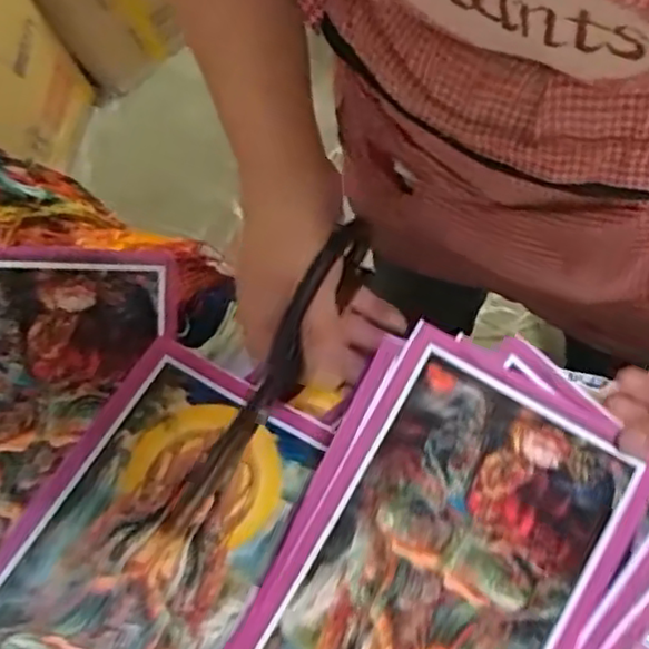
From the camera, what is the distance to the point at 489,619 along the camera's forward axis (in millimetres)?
359

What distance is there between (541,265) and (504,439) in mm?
119

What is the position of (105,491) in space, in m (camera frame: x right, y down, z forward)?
(-0.116, 0.091, 0.442)

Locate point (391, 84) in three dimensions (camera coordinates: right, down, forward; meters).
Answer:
(0.032, -0.111, 0.330)

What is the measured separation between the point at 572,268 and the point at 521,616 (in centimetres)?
19.5

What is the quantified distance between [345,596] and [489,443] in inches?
4.22

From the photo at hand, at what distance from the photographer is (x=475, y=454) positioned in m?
0.379

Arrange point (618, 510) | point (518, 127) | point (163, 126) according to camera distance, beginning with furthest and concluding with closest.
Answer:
point (163, 126) → point (618, 510) → point (518, 127)

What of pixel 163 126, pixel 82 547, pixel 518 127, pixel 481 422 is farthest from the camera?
pixel 163 126

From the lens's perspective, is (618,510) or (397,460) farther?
(397,460)

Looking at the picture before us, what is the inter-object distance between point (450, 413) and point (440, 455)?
2.3cm

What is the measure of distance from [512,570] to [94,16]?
1.377 m

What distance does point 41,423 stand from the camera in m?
0.442

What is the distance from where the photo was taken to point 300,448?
0.454 metres

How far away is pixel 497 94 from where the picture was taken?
0.958 feet

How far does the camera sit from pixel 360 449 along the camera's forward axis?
0.399m

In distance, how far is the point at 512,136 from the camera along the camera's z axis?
29.9 cm

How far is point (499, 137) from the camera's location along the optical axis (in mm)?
303

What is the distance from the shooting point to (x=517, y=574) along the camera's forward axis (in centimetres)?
35.9

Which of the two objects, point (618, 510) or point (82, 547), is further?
point (82, 547)

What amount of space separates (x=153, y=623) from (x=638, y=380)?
28.7 cm

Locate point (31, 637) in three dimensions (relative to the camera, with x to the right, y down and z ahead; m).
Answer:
(-0.144, 0.158, 0.419)

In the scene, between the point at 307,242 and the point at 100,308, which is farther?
the point at 100,308
